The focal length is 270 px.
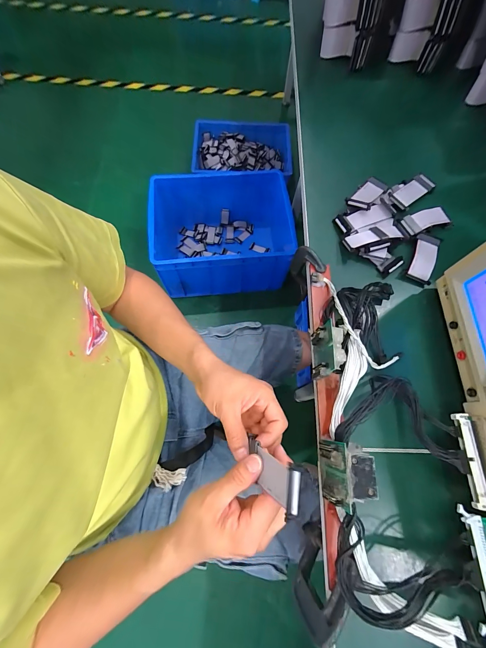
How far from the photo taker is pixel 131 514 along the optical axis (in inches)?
16.33

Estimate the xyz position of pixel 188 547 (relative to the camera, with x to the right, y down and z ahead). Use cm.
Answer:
(-5.1, 21.0, 25.8)

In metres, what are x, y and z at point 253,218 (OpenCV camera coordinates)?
(0.053, -0.531, 1.383)

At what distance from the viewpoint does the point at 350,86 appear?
70.9 centimetres

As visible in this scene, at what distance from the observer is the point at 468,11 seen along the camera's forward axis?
517 millimetres

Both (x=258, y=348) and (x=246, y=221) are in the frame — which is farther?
(x=246, y=221)

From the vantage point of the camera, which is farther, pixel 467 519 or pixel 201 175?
pixel 201 175

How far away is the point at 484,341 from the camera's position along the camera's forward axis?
1.127 feet

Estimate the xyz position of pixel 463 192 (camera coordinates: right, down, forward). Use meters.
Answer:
(0.427, -0.255, 0.532)

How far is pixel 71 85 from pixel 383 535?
2.844 m

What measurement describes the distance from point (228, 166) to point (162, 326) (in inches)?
52.54

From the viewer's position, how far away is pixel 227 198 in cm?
134.2

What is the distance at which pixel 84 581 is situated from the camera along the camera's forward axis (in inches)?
12.27

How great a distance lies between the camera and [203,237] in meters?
1.372

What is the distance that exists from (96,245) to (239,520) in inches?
14.28

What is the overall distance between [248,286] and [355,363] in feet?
2.875

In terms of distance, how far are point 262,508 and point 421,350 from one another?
0.318 metres

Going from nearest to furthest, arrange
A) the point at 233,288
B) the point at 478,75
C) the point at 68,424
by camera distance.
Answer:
the point at 68,424
the point at 478,75
the point at 233,288

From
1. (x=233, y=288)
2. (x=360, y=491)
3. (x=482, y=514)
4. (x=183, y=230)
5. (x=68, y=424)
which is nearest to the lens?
(x=68, y=424)

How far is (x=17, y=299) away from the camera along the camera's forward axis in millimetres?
212

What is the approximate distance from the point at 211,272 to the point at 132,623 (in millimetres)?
1203

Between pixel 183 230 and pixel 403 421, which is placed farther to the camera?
pixel 183 230

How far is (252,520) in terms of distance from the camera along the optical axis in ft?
0.818
